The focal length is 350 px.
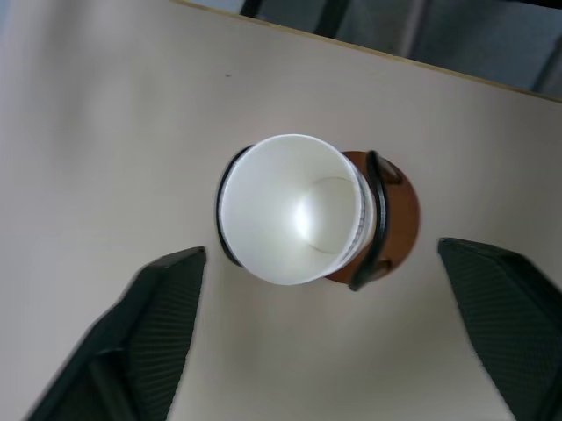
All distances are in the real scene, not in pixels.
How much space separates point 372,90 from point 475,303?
0.698 ft

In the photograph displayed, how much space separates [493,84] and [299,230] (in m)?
0.168

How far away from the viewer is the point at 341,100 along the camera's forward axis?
27.1 centimetres

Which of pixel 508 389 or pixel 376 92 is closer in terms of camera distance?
pixel 508 389

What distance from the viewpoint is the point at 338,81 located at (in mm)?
272

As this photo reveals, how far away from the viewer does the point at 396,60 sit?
25.7 cm

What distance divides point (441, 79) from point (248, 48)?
0.524ft

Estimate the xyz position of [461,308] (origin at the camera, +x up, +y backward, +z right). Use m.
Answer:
(-0.026, -0.092, 0.048)

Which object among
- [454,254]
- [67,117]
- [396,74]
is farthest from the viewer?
[67,117]

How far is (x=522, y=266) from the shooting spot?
0.073 metres

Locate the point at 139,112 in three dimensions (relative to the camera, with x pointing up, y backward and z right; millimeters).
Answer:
(98, -341, -140)

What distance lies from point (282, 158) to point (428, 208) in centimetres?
11.7

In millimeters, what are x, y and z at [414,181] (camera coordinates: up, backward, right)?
(22, -244, 95)

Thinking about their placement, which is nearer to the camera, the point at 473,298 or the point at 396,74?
the point at 473,298

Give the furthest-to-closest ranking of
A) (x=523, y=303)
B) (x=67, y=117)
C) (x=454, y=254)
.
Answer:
(x=67, y=117)
(x=454, y=254)
(x=523, y=303)

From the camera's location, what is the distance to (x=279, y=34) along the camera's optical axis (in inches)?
11.44

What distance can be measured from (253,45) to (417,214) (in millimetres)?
198

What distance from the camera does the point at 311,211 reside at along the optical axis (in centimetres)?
21.0

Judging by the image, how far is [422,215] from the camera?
0.239m

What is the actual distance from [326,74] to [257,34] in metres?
0.075

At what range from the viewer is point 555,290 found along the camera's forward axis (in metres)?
0.067

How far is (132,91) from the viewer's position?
0.344m

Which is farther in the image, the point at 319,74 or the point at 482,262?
the point at 319,74
